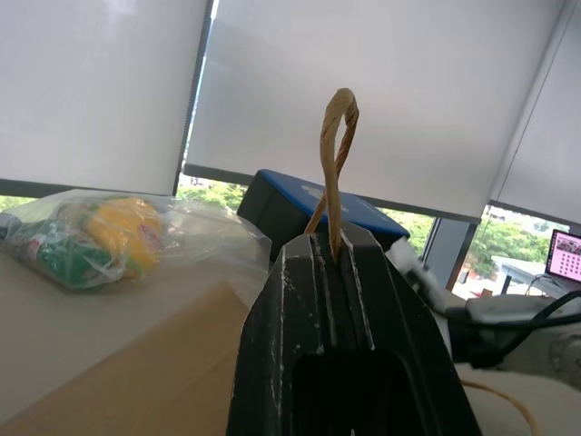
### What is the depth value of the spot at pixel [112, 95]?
It's 62.6 cm away.

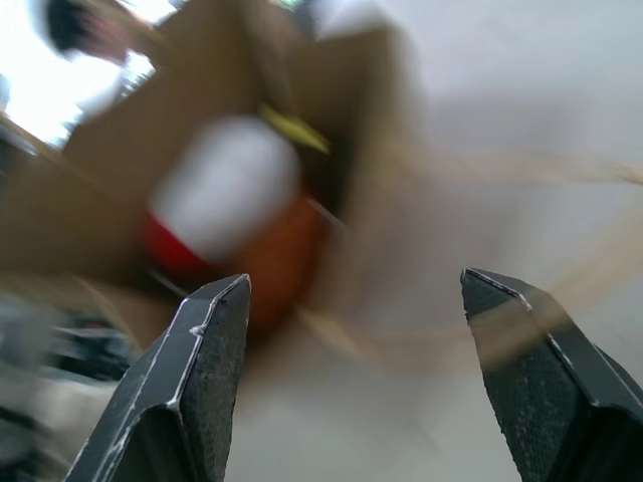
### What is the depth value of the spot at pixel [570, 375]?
It's 6.2 cm away.

